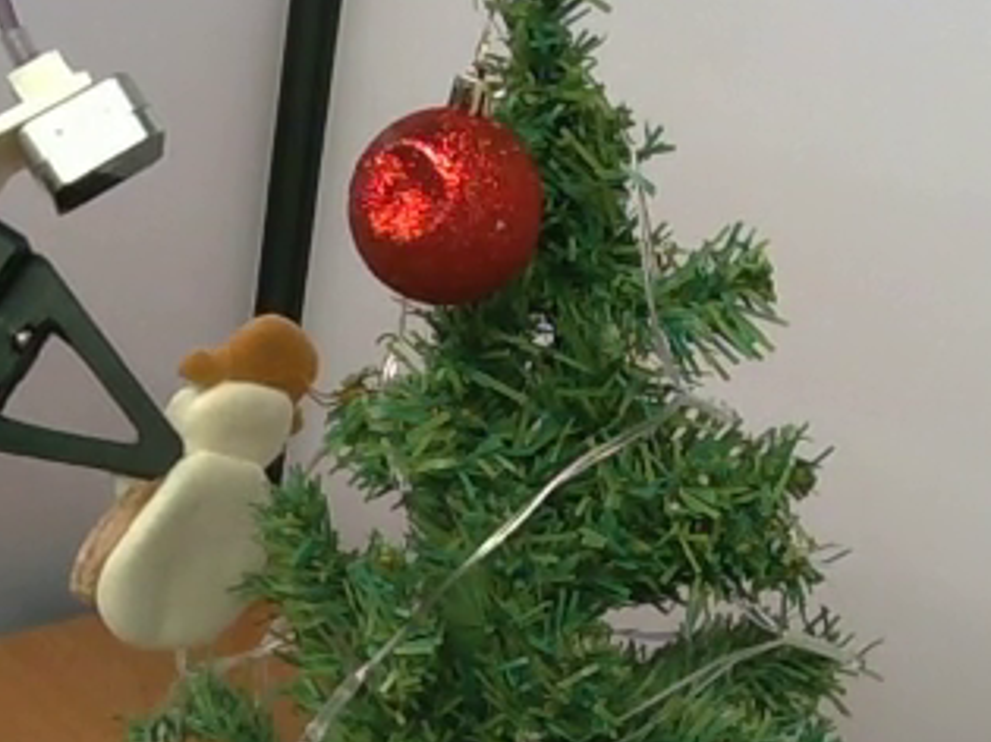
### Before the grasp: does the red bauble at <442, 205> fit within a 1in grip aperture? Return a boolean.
False

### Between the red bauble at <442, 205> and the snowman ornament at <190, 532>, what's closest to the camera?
That would be the red bauble.

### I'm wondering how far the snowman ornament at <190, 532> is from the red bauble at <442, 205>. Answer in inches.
Just about 6.7in.

